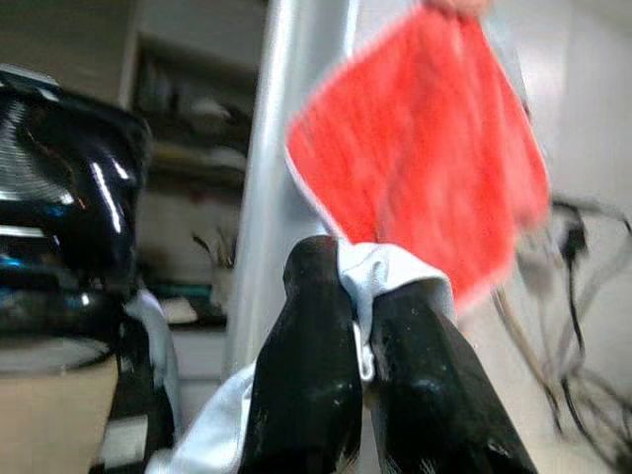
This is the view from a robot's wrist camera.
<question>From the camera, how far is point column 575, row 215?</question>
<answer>Approximately 23.7 in.</answer>
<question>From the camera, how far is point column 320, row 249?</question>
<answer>Approximately 3.3 in.</answer>
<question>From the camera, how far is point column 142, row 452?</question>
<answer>Approximately 21.3 in.</answer>
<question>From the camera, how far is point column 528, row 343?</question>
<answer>Approximately 21.3 in.</answer>
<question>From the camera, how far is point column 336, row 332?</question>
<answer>Approximately 2.5 in.</answer>
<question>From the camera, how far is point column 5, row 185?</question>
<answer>Approximately 25.4 in.</answer>
